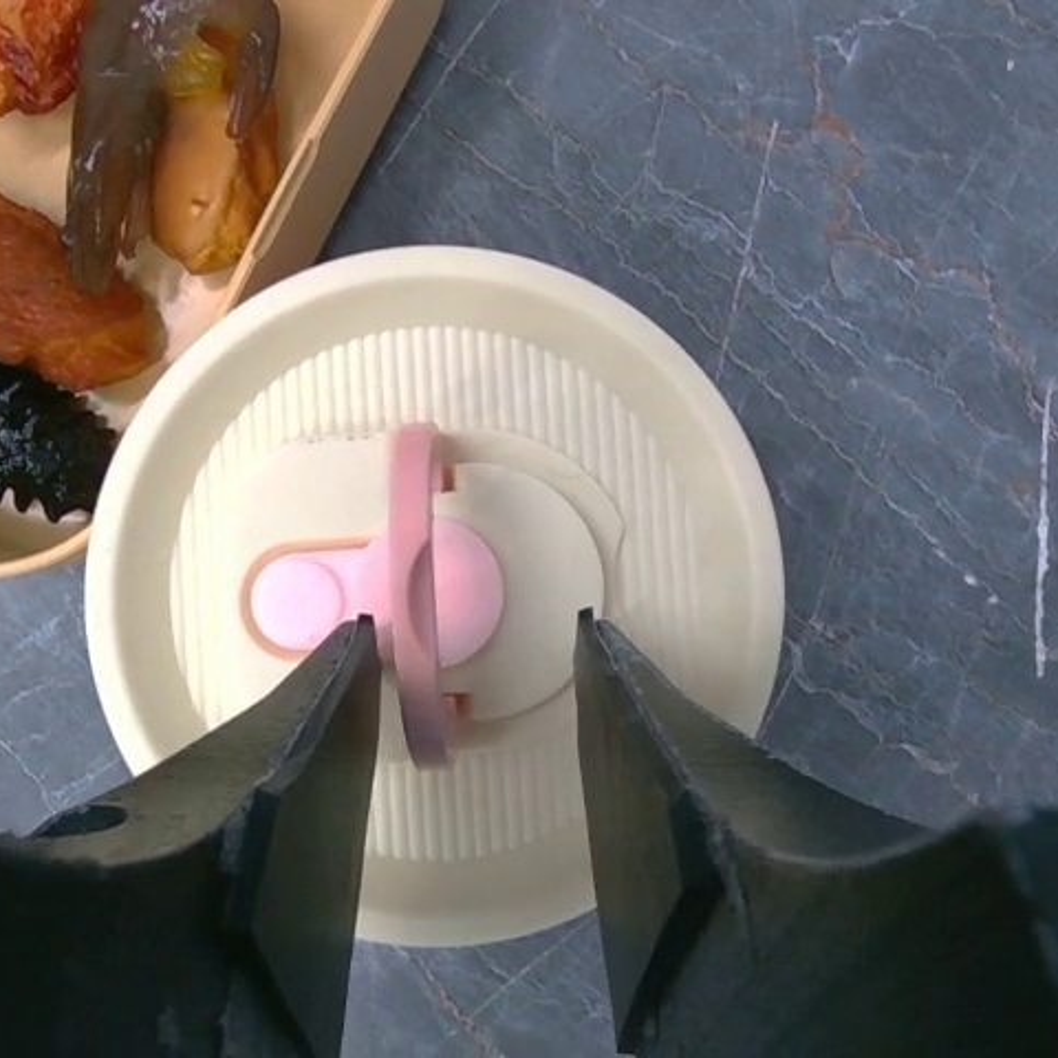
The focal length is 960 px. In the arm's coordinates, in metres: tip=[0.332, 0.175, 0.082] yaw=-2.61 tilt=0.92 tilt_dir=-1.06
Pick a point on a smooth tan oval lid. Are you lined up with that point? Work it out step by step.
Smooth tan oval lid: pixel (605, 494)
Spot straight below the gripper: (476, 637)
Offset right in the picture ≈ 0.022 m
Offset up in the picture ≈ 0.023 m
Picture right, in the arm's axes = (cos(yaw), sin(yaw)) = (cos(-2.61), sin(-2.61)) = (-0.862, -0.507)
Picture up, in the arm's axes = (-sin(yaw), cos(yaw)) = (0.507, -0.862)
Move = offset right × picture right + offset up × picture up = 0.022 × (-0.862, -0.507) + 0.023 × (0.507, -0.862) = (-0.007, -0.031) m
Target = tip + move = (0.332, 0.175) + (-0.007, -0.031) = (0.325, 0.144) m
Length of the move = √((-0.007)² + (-0.031)²) = 0.032 m
Lined up (within 0.02 m)? 0.032 ≥ 0.02, so no
